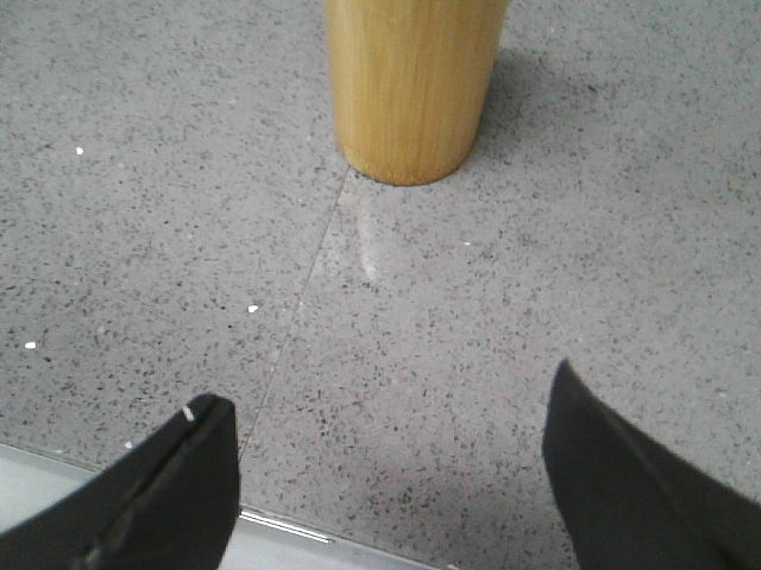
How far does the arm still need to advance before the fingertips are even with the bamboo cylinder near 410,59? ~0.160 m
